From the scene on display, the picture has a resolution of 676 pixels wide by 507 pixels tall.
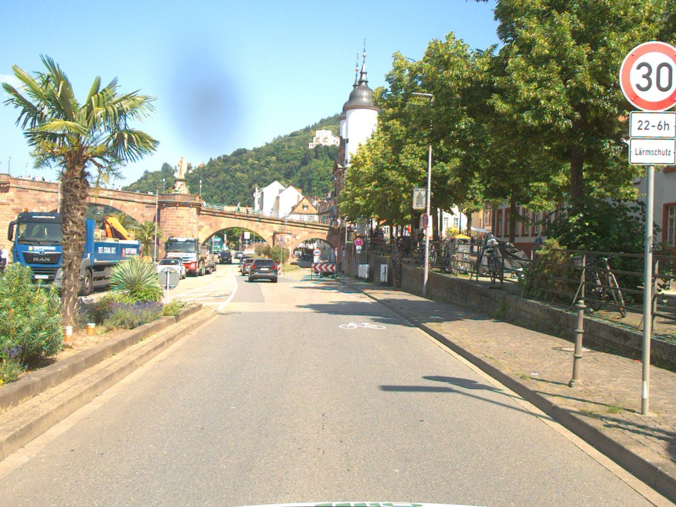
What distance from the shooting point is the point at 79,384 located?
7107 millimetres

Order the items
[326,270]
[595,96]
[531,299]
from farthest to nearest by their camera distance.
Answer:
[326,270]
[531,299]
[595,96]

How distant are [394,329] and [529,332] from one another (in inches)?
114

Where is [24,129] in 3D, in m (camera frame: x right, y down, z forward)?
(-4.80, -1.81, 10.40)

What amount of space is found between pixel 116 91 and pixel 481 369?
6.60 m

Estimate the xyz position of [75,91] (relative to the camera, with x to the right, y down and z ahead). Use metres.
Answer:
(-3.91, -2.30, 10.12)

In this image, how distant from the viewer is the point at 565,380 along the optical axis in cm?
766

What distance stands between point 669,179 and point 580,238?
23351mm

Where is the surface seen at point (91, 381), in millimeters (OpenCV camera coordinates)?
(-2643, 1306, 7302)

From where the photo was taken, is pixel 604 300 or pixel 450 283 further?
pixel 450 283

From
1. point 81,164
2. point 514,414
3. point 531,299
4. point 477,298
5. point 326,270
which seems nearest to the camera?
point 514,414

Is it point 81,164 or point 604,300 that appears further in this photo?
point 604,300

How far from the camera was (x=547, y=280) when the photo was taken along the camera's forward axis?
14619 millimetres

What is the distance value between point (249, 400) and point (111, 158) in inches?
205

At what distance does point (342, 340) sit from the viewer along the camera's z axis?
12345 mm

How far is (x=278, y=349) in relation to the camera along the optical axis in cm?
1090

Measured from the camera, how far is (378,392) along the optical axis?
7.62 metres

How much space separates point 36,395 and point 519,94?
953cm

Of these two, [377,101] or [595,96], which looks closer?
[595,96]

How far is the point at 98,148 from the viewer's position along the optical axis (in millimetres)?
9790

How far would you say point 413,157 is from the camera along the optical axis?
27267mm

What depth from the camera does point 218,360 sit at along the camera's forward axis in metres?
9.81

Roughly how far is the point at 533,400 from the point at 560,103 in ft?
21.6
